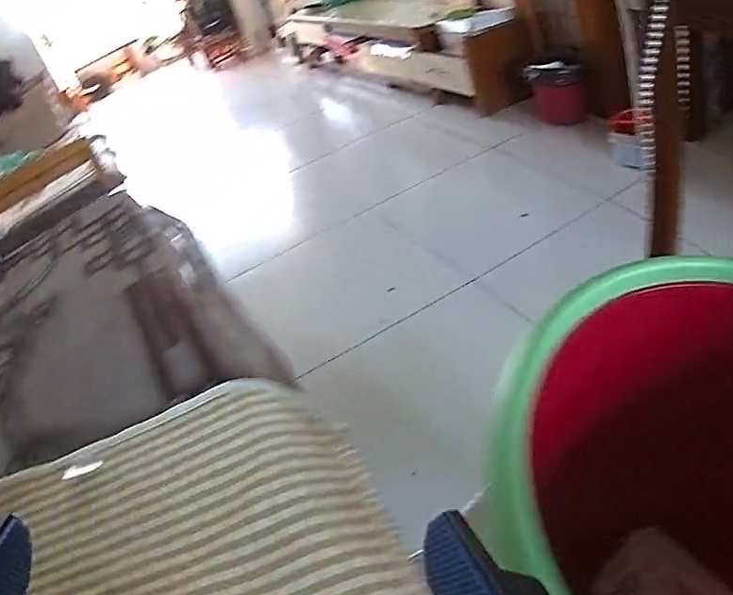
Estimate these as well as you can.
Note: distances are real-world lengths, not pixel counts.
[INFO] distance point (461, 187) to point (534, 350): 75.0 inches
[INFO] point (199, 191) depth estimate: 105.2 inches
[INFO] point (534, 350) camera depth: 9.8 inches
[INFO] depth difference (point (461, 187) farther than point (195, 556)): 72.0 inches
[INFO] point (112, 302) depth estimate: 19.0 inches
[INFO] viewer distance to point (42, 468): 13.0 inches
